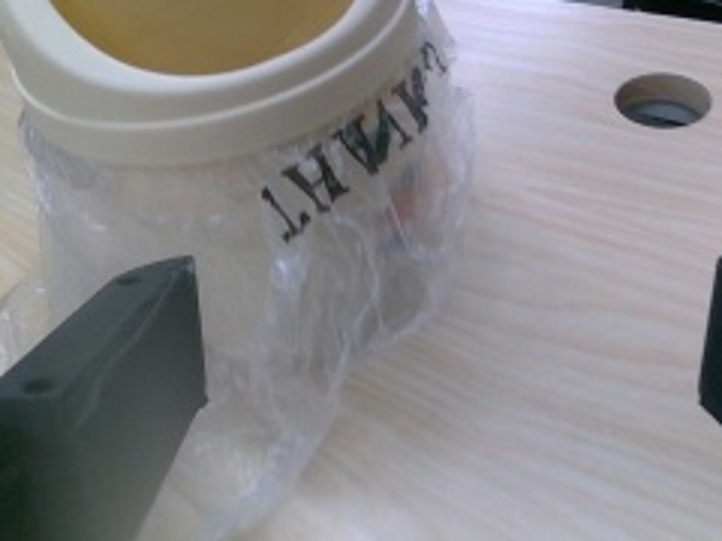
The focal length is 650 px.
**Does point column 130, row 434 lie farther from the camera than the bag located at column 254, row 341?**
No.

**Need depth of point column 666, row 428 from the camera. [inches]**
9.0 in.

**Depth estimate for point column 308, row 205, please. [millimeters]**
191 mm.

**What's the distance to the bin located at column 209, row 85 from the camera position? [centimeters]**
17.0 cm.

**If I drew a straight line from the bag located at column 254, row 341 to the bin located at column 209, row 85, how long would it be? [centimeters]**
9.5 cm.

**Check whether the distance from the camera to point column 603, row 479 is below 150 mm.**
No.

